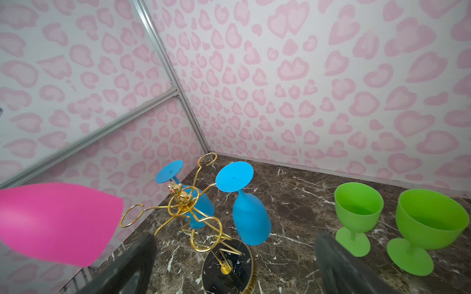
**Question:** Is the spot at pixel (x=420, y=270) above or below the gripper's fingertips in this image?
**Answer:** below

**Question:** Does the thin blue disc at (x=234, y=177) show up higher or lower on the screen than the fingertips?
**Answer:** higher

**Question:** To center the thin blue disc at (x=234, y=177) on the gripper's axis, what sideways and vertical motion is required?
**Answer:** right 0.4 cm and down 10.3 cm

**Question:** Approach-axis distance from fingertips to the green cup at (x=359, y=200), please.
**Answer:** 22.8 cm

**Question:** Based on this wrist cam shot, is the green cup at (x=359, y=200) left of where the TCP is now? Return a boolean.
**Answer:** false

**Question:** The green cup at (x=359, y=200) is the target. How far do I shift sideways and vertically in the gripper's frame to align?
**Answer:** right 29.7 cm and down 19.0 cm

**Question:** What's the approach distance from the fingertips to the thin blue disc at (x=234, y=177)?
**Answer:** 19.9 cm

